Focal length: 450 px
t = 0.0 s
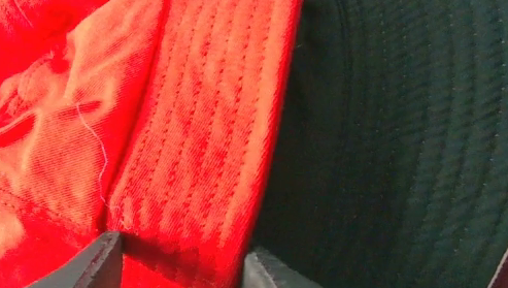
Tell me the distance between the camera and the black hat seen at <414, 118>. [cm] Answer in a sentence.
In this image, the depth of the black hat seen at <414, 118> is roughly 15.3 centimetres.

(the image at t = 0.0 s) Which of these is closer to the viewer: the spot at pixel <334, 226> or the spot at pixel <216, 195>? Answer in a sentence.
Comparing the spot at pixel <334, 226> with the spot at pixel <216, 195>, the nearer to the camera is the spot at pixel <216, 195>.

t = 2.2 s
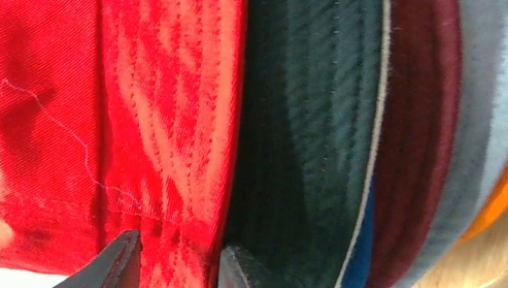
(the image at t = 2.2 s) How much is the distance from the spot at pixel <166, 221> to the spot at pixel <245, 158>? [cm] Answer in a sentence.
As the crow flies, the spot at pixel <166, 221> to the spot at pixel <245, 158> is 3.1 centimetres.

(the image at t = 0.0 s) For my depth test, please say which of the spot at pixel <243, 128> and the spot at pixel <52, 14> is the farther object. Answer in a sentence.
Between the spot at pixel <243, 128> and the spot at pixel <52, 14>, the more distant from the lens is the spot at pixel <52, 14>.

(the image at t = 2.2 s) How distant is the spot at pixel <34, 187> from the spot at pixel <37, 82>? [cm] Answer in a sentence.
The spot at pixel <37, 82> and the spot at pixel <34, 187> sit about 3.4 centimetres from each other.

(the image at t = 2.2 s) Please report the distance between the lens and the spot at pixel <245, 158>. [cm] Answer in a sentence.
Looking through the camera, the spot at pixel <245, 158> is about 13.4 centimetres away.

